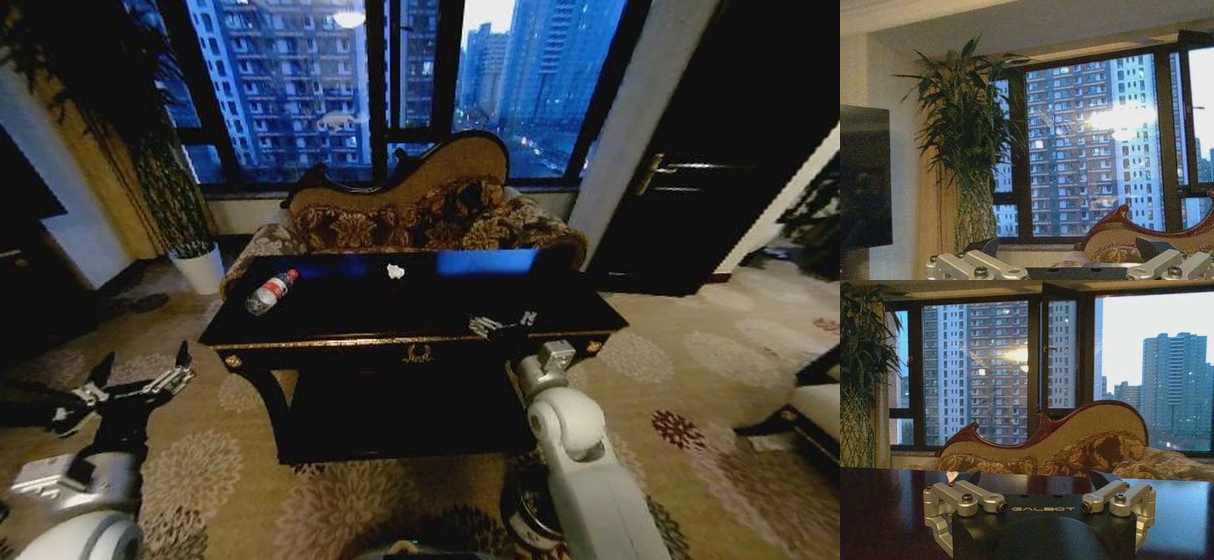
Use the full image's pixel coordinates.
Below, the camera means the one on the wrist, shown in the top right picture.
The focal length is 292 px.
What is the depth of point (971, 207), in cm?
180.8
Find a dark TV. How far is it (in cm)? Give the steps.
Pixel: (853, 180)
Edge pixels: (854, 107), (854, 247)
Size in pixels = 247 - 107 = 140 px
Real size: about 77.5 cm
Distance from the camera = focal length * real size / size in pixels = 292 * 77.5 / 140 = 161.6 cm
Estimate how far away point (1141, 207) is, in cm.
231.6
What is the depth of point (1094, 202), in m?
2.383
